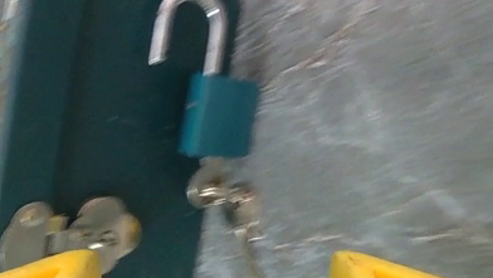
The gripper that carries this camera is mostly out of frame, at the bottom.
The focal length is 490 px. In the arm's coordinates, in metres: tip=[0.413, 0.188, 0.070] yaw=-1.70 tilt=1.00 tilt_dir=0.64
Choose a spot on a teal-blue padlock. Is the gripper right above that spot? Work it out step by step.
Teal-blue padlock: at (221, 102)
Spot straight below the gripper: (360, 250)
Error right in the image ≈ -0.034 m
Error up in the image ≈ 0.041 m
Image right, in the arm's axes = (cos(yaw), sin(yaw)) = (cos(-1.70), sin(-1.70)) = (-0.129, -0.992)
Image up, in the arm's axes = (-sin(yaw), cos(yaw)) = (0.992, -0.129)
Move = error right × image right + error up × image up = -0.034 × (-0.129, -0.992) + 0.041 × (0.992, -0.129) = (0.045, 0.028) m
Target = tip + move = (0.413, 0.188) + (0.045, 0.028) = (0.458, 0.216) m
Distance to move = √(0.045² + 0.028²) = 0.053 m
Lined up (within 0.02 m)? 0.053 ≥ 0.02, so no
